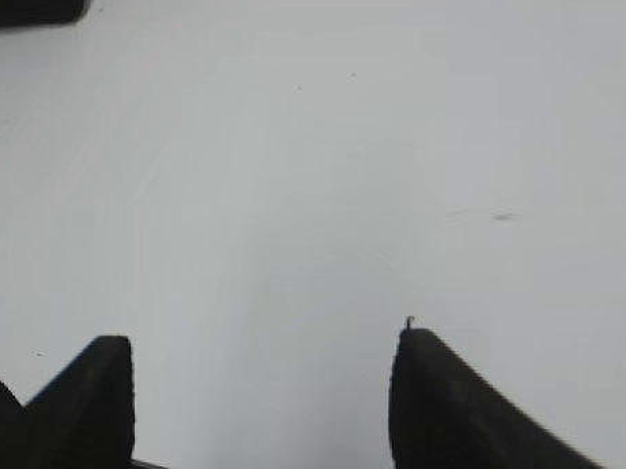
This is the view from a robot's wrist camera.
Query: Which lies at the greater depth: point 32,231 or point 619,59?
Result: point 619,59
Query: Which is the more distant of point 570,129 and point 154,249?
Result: point 570,129
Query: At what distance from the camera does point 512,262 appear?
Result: 38.1 cm
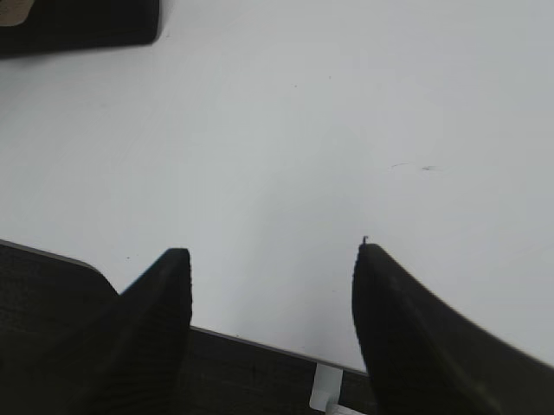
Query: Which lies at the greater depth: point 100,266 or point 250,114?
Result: point 250,114
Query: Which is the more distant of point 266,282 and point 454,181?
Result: point 454,181
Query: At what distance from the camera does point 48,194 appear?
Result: 33.4 cm
